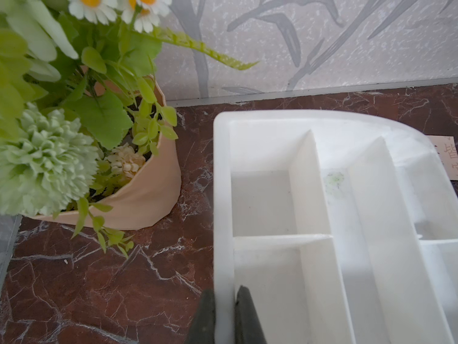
how much further forward from the jaw tips to the flower pot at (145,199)
(Unit: meters) Digits only.

0.148

how far to the potted plant from gripper tips in each direction
(Unit: meters)

left by 0.092 / up by 0.065 / forward by 0.051

how much to nudge the hand left or right for the flower pot
(Unit: meters)

left by 0.097

